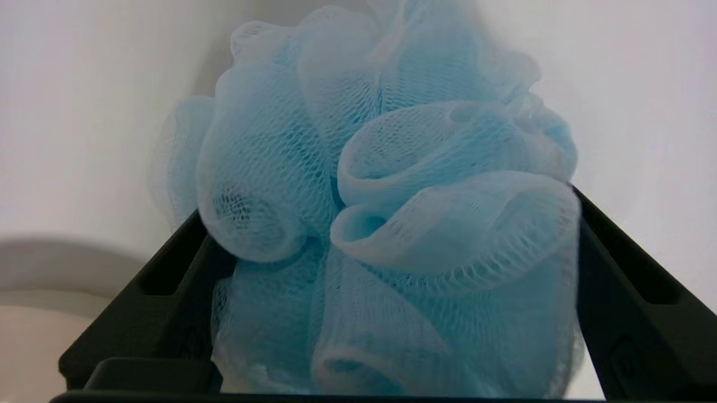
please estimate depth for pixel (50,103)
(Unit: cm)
roughly 16.6 centimetres

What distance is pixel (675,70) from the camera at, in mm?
roughly 179 millimetres

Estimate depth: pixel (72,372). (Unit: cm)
roughly 6.3 centimetres

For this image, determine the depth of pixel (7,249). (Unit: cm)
roughly 17.5 centimetres

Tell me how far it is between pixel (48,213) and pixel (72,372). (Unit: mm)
roughly 153 millimetres

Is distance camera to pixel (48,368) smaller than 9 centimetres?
no

